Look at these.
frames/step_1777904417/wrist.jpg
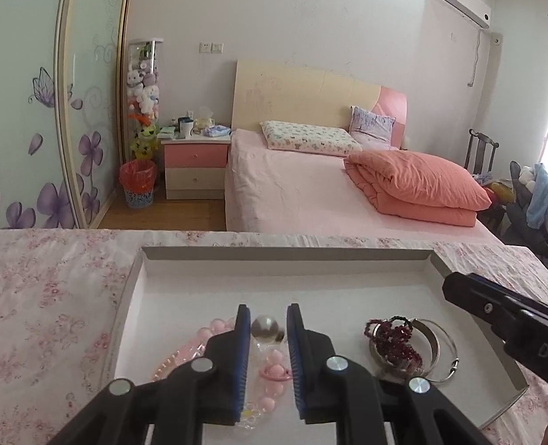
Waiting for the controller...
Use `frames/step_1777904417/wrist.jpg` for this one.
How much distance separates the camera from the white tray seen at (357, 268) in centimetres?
The depth is 27.2 cm.

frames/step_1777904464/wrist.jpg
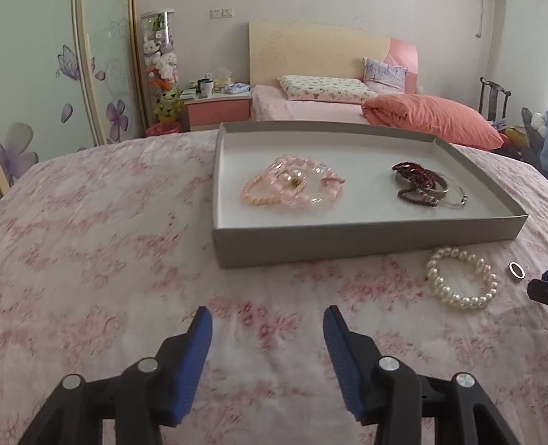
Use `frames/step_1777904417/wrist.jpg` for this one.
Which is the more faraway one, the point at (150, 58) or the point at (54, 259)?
It's the point at (150, 58).

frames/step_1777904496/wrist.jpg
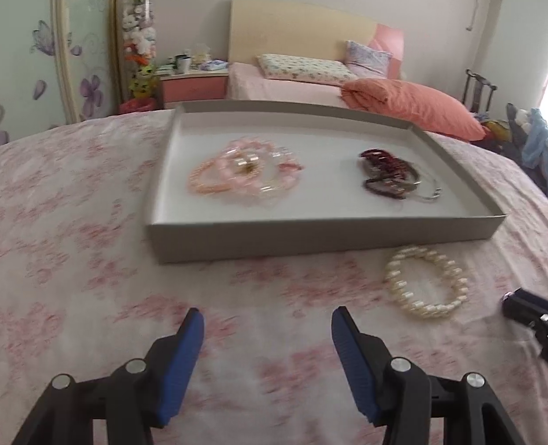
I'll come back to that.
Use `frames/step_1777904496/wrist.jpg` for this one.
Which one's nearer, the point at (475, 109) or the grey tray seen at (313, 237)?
The nearer one is the grey tray seen at (313, 237).

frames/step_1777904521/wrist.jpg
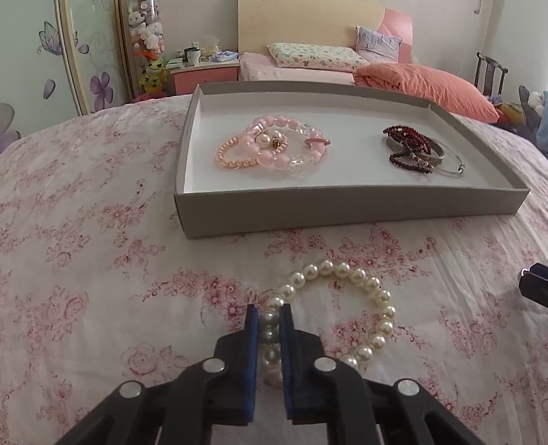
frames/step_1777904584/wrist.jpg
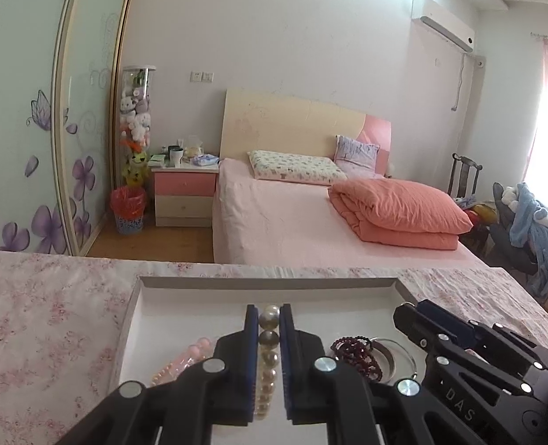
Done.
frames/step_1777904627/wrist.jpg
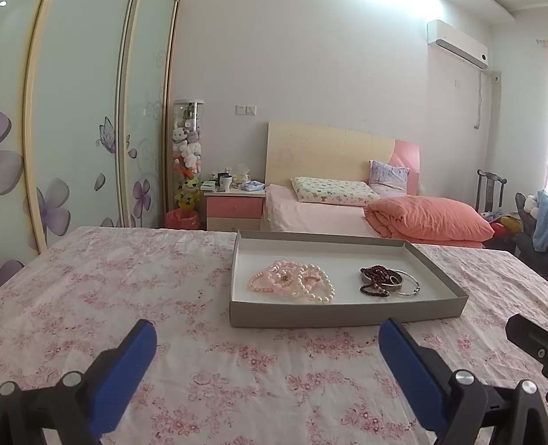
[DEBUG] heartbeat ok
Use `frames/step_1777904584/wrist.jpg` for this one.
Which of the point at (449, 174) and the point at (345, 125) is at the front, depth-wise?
Pretty sure it's the point at (345, 125).

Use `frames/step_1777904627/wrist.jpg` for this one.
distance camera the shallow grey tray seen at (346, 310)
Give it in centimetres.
27.5 cm from the camera.

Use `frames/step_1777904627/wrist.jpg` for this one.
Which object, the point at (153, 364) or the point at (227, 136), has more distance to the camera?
Probably the point at (227, 136).

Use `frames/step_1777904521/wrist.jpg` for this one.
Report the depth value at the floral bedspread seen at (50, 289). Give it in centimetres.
Roughly 12.4 cm from the viewpoint.

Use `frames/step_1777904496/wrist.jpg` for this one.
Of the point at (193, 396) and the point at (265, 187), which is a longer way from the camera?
The point at (265, 187) sits farther back.

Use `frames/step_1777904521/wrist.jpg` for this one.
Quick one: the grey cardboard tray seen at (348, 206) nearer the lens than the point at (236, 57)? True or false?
True.

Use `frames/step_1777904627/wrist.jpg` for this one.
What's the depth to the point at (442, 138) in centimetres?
Approximately 235.3 cm.

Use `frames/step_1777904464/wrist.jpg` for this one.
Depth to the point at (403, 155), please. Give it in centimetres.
Depth: 34.1 cm.

